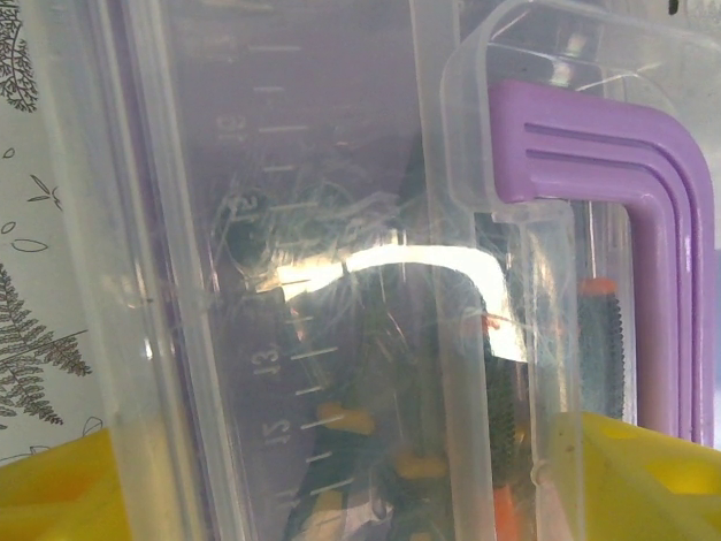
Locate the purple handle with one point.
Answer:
(665, 226)

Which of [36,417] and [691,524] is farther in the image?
[36,417]

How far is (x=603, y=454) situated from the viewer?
74 mm

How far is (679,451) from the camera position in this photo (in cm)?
7.1

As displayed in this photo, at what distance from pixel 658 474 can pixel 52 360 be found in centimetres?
17.8

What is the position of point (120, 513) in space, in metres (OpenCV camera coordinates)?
(-0.038, 0.038, 0.070)

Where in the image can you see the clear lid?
(315, 168)

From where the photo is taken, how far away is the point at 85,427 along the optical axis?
0.16 meters

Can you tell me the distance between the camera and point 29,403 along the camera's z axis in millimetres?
154

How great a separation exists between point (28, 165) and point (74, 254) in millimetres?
33

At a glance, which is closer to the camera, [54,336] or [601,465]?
[601,465]

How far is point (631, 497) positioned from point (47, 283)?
17.6 cm

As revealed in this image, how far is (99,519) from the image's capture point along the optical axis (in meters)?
0.07

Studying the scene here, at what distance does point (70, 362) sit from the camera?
159 millimetres

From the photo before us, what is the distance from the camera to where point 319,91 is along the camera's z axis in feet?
0.40

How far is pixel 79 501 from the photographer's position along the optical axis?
64mm

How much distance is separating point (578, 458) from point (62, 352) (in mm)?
164

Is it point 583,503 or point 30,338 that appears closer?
point 583,503

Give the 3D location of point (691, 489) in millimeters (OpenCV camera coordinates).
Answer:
(53, 35, 71)

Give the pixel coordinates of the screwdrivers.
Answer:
[601,342]
